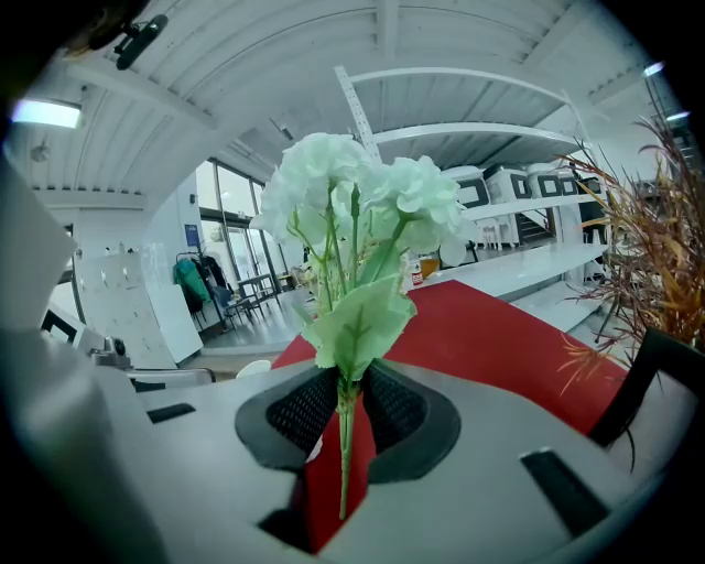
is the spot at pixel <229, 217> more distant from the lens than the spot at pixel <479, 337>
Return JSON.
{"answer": true}
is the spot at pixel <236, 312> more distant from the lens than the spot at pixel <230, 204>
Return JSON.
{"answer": false}
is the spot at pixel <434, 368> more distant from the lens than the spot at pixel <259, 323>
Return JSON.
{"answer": false}
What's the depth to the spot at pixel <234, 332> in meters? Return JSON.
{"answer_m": 2.34}
